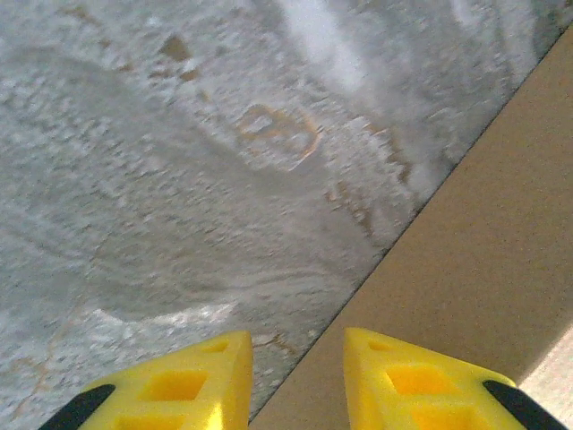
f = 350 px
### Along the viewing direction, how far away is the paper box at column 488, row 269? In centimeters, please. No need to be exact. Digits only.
10

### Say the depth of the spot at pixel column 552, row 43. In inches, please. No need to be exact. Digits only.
4

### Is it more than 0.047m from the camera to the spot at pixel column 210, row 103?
Yes

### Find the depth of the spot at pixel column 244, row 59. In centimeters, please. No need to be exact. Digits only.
8

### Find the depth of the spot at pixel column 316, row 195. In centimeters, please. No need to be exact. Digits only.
10

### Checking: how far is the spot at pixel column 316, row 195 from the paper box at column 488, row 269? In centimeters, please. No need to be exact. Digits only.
5

